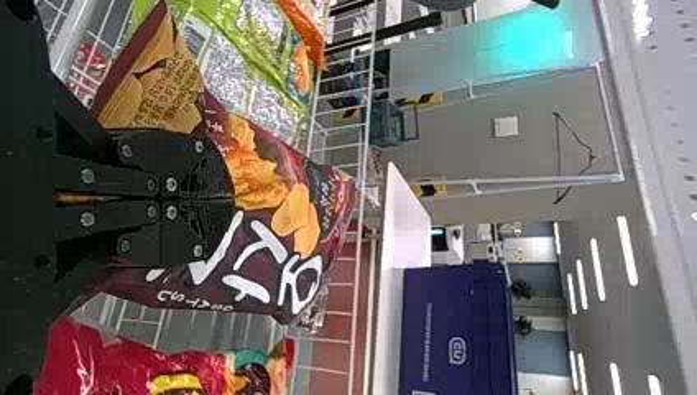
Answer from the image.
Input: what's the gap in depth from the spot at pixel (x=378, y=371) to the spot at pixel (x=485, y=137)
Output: 1.14 meters
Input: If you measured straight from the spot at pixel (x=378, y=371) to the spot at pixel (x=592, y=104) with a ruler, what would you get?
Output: 1.82 meters
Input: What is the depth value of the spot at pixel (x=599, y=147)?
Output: 1.83 meters
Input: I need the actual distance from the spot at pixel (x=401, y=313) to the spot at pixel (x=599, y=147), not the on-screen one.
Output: 1.44 meters
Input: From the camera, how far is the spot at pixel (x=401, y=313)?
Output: 1.17 meters
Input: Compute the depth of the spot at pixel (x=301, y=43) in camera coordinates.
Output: 0.42 meters
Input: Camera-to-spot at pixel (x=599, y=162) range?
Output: 1.81 meters
